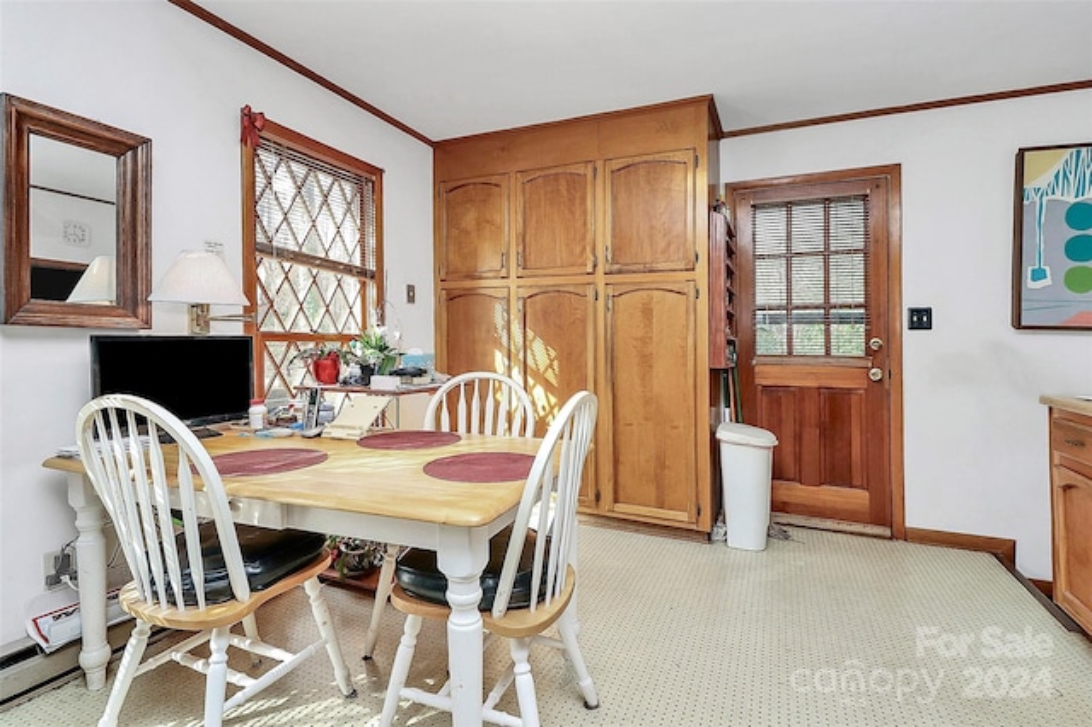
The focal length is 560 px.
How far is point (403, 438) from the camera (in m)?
1.974
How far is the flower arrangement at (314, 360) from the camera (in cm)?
226.2
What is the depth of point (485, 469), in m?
1.570
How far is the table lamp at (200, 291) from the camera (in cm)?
192.8
